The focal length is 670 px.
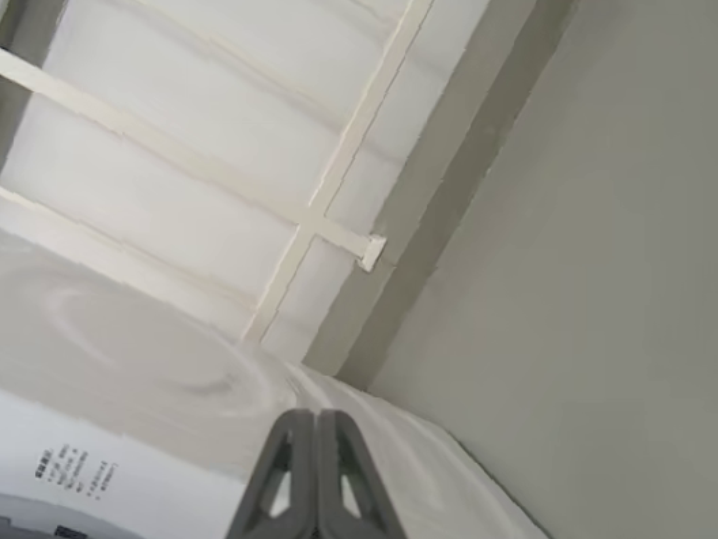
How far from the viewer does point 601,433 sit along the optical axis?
2.237ft

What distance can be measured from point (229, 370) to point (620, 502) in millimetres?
381

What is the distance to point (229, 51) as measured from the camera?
1211mm

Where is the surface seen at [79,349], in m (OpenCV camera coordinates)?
(-0.215, 0.061, 0.502)

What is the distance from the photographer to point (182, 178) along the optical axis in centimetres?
121.1

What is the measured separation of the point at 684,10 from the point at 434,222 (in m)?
0.466

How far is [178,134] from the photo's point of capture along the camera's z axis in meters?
1.216

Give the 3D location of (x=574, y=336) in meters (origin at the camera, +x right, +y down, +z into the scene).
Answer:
(0.243, 0.078, 0.789)

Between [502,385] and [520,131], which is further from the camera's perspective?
[520,131]

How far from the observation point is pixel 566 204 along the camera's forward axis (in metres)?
0.934

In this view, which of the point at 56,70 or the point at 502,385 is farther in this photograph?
the point at 56,70

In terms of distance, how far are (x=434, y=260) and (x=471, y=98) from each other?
28.8 cm

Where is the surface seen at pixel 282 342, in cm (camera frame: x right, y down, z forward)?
(-15.2, 14.6, 132.7)

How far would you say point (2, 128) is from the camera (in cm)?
112.5

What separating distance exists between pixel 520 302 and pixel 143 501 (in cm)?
62.5

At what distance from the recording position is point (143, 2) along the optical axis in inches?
45.24

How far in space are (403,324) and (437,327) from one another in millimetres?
121

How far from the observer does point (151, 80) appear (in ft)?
3.929

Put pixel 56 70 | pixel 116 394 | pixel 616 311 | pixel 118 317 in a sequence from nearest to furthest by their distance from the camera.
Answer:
pixel 116 394 < pixel 118 317 < pixel 616 311 < pixel 56 70

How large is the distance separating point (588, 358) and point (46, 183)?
3.053ft

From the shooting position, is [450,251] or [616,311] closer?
[616,311]

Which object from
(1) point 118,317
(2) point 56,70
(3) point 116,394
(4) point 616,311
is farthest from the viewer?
(2) point 56,70

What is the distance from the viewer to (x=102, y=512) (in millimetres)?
403
